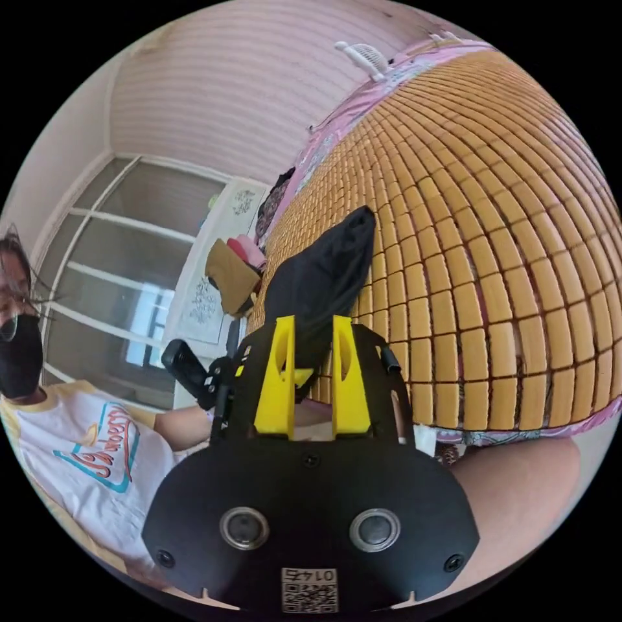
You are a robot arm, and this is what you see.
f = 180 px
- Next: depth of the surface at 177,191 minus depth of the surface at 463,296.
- around 1.23 m
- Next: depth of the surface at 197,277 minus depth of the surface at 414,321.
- around 1.13 m
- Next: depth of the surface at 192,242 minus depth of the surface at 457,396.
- around 1.26 m
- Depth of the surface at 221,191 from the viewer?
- around 1.56 m
